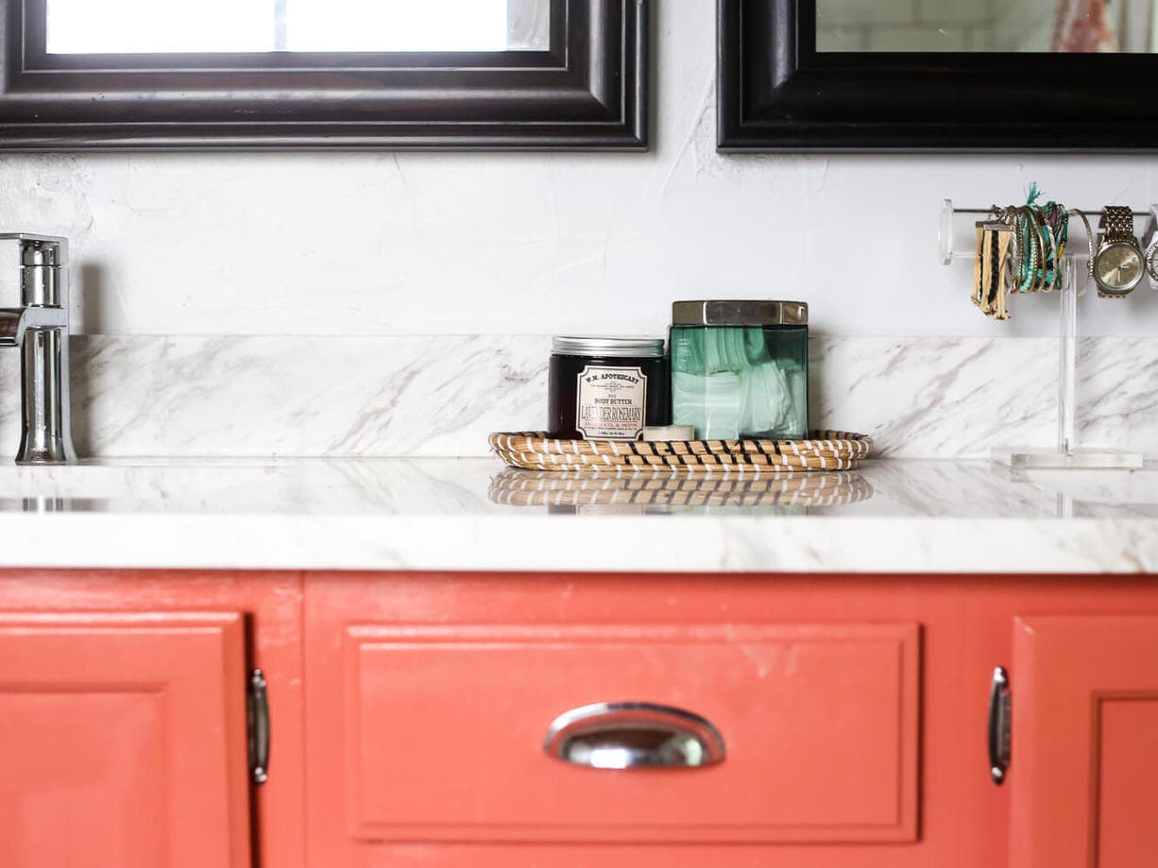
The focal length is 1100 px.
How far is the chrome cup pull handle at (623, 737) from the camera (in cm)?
63.7
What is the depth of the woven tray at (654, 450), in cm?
91.6
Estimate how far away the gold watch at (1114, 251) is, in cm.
100.4
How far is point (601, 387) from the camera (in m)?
0.96
